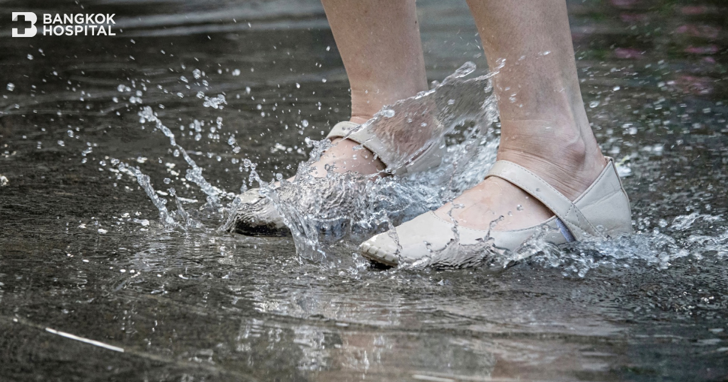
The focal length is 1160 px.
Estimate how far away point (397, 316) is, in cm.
86.5
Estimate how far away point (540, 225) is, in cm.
99.6
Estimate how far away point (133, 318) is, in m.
0.852
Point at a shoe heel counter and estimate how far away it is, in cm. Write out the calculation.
Pixel: (608, 205)
Edges: (608, 164), (613, 235)
Size in the image = sqrt((613 - 608)**2 + (235 - 164)**2) = 71 px
Actual size ~ 6.2 cm
Distance = focal length * actual size / size in the image = 1160 * 6.2 / 71 = 101.3 cm
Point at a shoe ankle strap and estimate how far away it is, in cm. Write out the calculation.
Pixel: (546, 197)
Edges: (495, 162), (600, 235)
Size in the image = sqrt((600 - 495)**2 + (235 - 162)**2) = 128 px
Actual size ~ 11.0 cm
Distance = focal length * actual size / size in the image = 1160 * 11.0 / 128 = 99.7 cm
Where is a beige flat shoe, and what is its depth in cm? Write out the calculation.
Pixel: (564, 222)
Edges: (361, 253), (627, 199)
Size in the image = sqrt((627 - 361)**2 + (253 - 199)**2) = 271 px
Actual size ~ 23.4 cm
Distance = focal length * actual size / size in the image = 1160 * 23.4 / 271 = 100.2 cm
